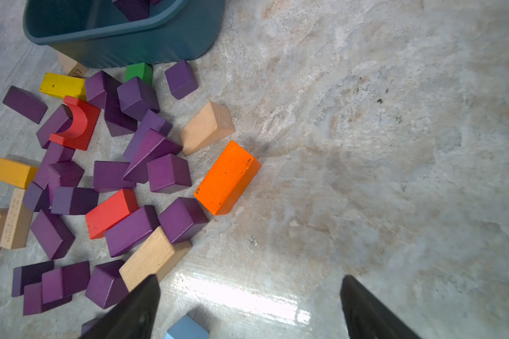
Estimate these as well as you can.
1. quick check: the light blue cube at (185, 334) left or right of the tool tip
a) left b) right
a
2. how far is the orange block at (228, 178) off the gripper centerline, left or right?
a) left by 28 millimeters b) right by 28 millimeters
a
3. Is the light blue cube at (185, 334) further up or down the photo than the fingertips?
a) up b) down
b
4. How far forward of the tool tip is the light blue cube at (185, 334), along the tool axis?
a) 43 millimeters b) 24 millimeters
a
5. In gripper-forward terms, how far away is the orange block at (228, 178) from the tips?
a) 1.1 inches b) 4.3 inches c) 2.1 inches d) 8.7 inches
b
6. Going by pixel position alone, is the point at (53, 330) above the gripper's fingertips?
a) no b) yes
a
